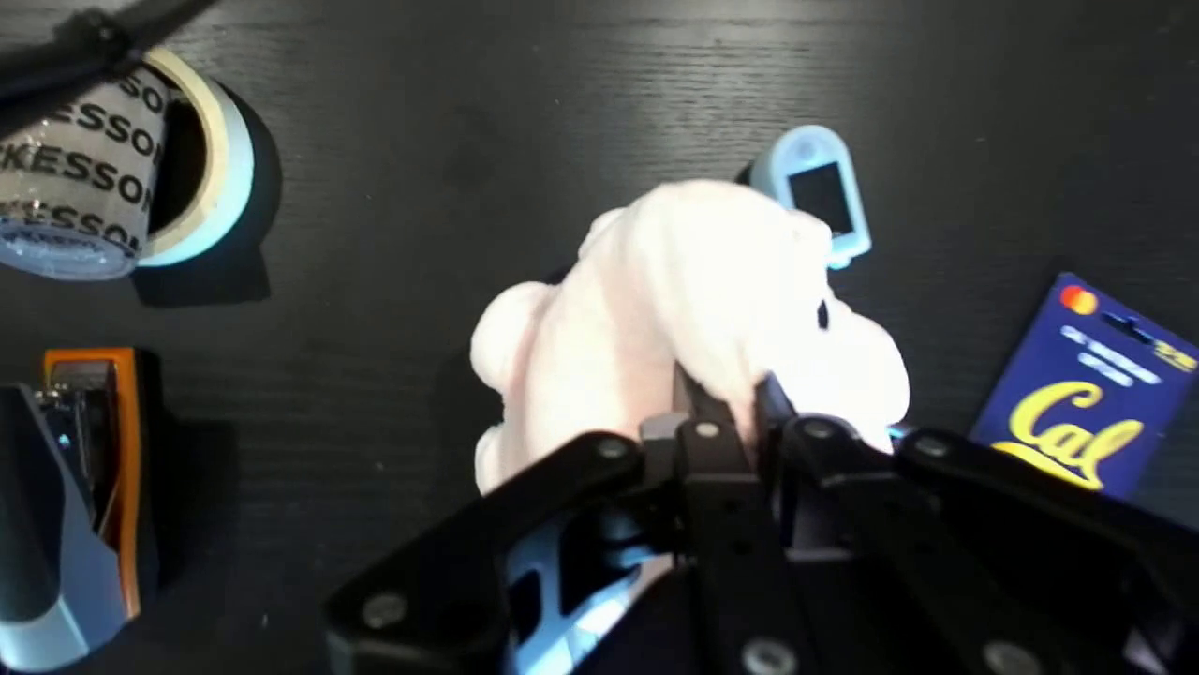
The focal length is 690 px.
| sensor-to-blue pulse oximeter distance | 11.6 in |
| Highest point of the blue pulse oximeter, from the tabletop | 1.4 in |
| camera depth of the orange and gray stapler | 10.3 in |
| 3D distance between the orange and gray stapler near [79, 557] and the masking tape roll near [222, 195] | 5.9 in |
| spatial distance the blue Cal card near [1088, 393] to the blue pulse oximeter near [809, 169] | 7.8 in |
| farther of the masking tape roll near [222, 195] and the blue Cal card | the blue Cal card |
